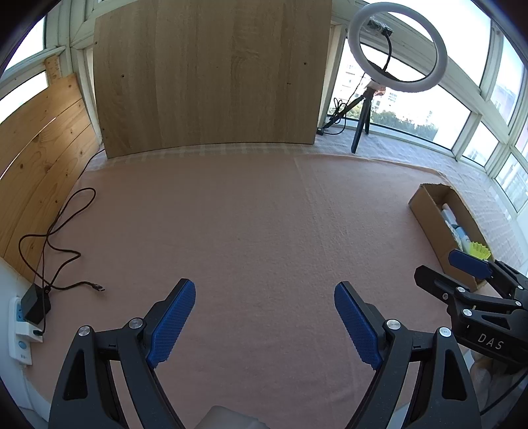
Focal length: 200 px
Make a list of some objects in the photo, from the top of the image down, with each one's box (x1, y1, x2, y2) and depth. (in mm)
1. black cable: [324, 72, 366, 135]; 483 mm
2. black tripod: [316, 86, 376, 153]; 454 mm

